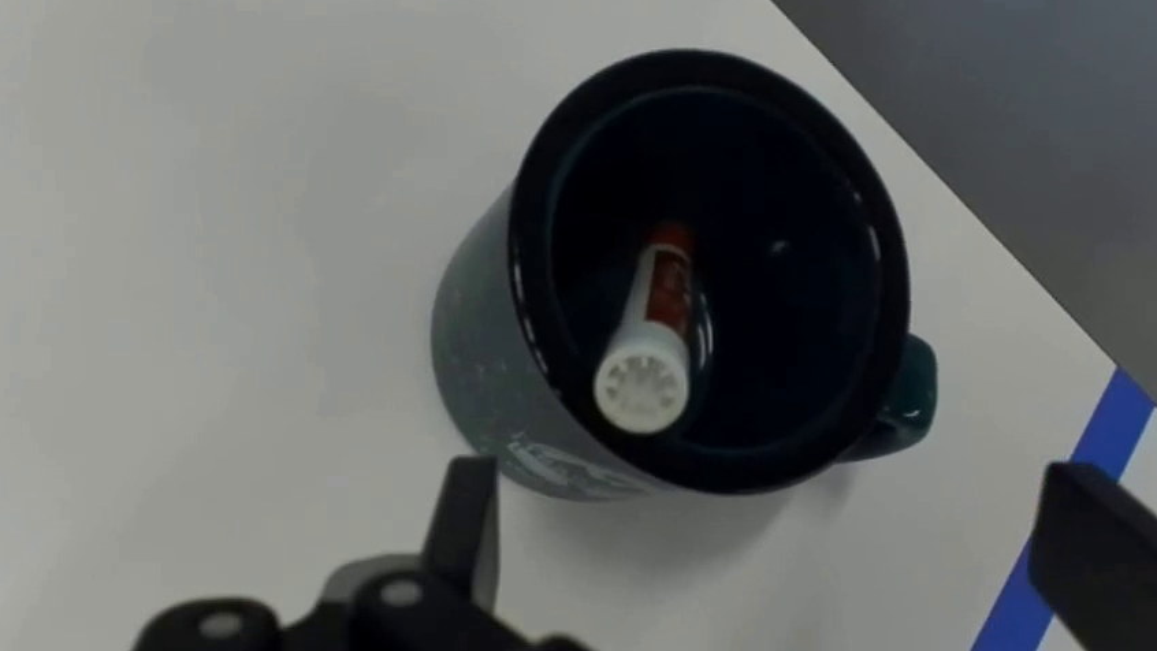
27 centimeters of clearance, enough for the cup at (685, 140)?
yep
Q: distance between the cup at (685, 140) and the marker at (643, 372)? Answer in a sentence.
A string stretched from the cup at (685, 140) to the marker at (643, 372) would measure 7.8 centimeters.
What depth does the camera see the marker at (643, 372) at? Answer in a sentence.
From where the picture was taken, the marker at (643, 372) is about 19.7 centimeters away.
